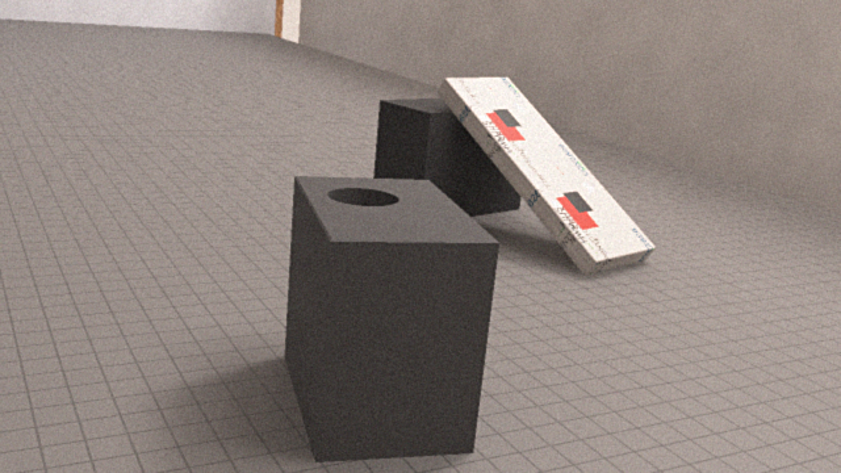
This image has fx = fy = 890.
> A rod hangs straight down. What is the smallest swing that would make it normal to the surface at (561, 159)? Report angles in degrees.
31
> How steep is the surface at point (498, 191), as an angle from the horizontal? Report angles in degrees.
90
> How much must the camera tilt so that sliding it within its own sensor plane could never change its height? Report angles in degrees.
74
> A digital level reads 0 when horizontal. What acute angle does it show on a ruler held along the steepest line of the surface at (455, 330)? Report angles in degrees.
90
